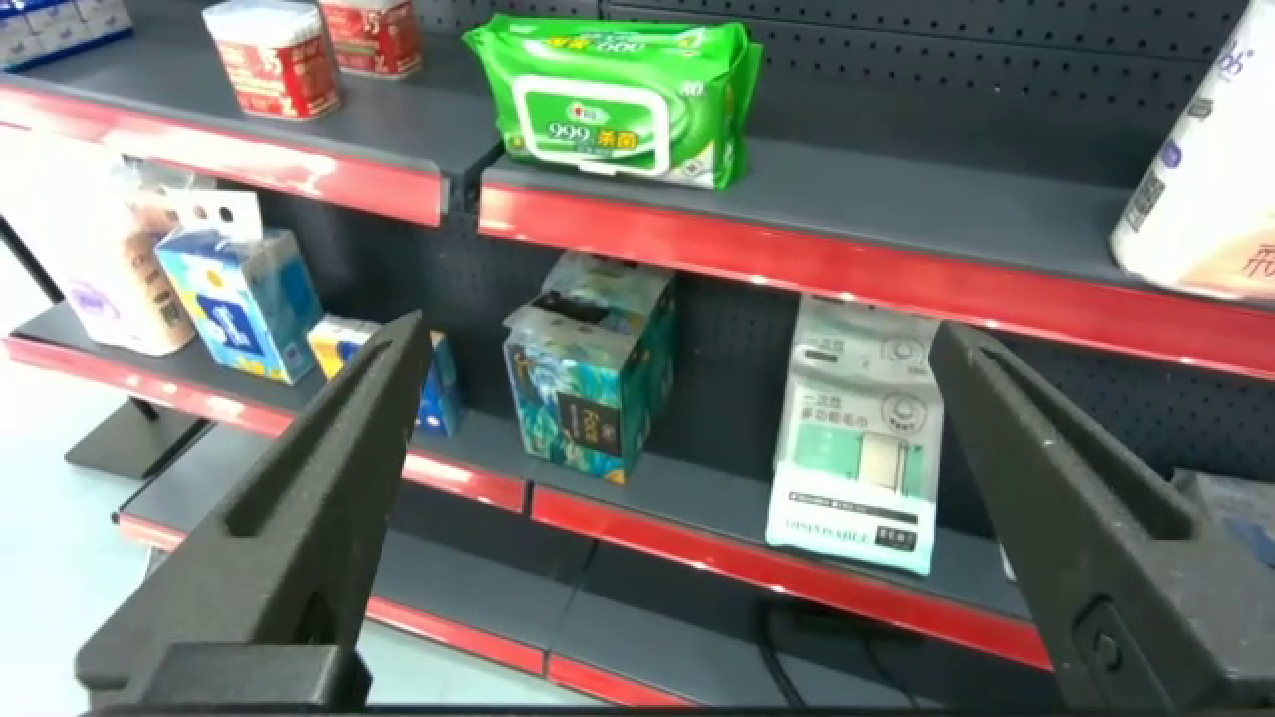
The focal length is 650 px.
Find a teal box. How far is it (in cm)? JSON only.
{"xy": [242, 279], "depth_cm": 75.2}
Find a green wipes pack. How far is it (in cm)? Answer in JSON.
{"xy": [622, 92], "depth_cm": 43.7}
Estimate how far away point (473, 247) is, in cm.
89.8
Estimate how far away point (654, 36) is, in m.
0.453
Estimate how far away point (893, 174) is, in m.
0.517
